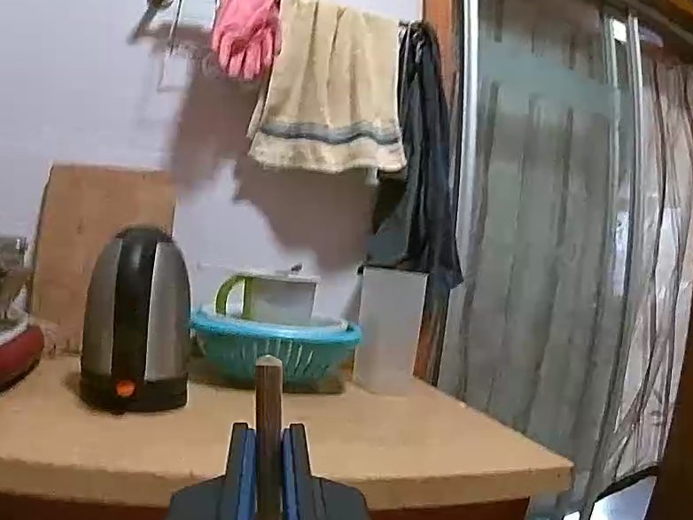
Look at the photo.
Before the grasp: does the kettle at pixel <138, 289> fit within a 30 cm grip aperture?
Yes.
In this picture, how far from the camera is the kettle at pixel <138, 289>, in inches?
The depth is 25.0 in.
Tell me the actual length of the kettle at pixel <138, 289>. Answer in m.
That's around 0.229 m.
